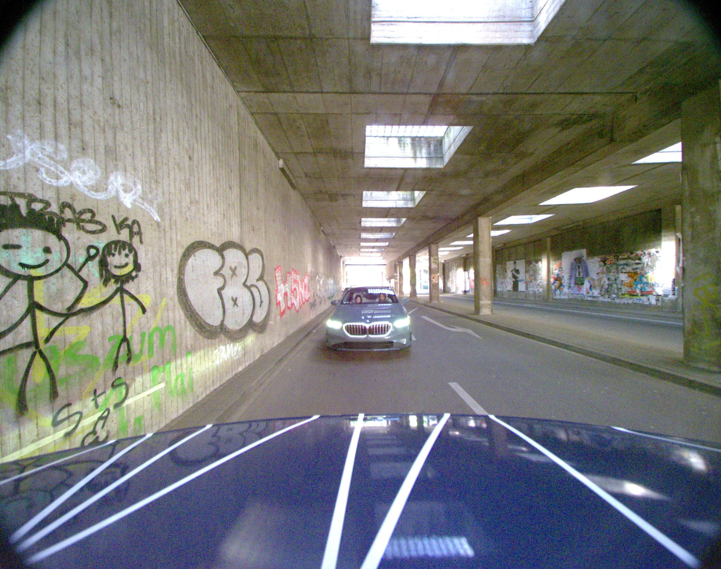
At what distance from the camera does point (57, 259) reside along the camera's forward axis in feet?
5.88

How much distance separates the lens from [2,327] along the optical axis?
1.50m

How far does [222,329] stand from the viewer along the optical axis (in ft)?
12.8

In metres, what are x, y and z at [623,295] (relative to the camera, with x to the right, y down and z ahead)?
(13.25, 0.42, 12.84)

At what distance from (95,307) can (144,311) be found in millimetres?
461

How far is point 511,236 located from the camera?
1856cm

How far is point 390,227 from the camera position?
1480 cm

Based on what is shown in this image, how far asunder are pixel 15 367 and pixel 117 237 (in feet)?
3.77

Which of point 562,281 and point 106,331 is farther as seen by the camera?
point 562,281

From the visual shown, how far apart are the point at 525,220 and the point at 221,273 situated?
16.5 meters

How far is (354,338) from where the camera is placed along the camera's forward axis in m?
5.05

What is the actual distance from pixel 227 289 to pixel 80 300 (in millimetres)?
2194

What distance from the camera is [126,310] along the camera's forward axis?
7.61ft

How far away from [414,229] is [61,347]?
14836 mm

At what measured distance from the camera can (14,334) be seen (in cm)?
157

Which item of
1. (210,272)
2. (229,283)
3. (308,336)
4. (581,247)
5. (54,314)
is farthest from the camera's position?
(581,247)

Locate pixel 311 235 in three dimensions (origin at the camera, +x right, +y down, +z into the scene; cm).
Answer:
(-231, -239, 1172)

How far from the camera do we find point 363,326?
516 cm

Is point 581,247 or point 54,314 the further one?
point 581,247

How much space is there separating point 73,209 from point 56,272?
0.50m

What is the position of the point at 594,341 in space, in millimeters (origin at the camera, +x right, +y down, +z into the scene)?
(5760, 1336, 6286)

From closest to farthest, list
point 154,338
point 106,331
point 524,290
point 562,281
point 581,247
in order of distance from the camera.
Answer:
point 106,331
point 154,338
point 581,247
point 562,281
point 524,290

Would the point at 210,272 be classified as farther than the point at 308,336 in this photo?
No
